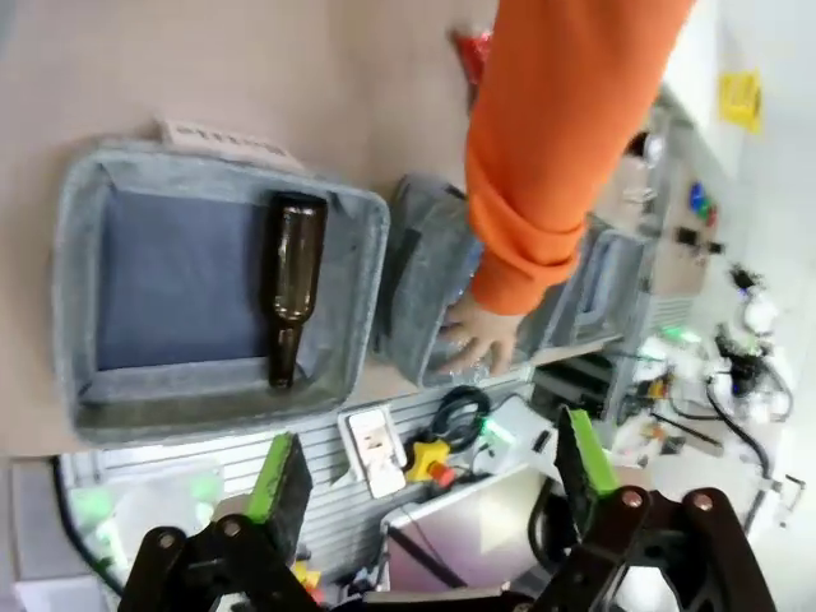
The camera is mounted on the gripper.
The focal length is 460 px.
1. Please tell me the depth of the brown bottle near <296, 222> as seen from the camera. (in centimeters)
About 39 centimeters.
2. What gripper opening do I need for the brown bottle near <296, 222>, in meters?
About 0.05 meters.
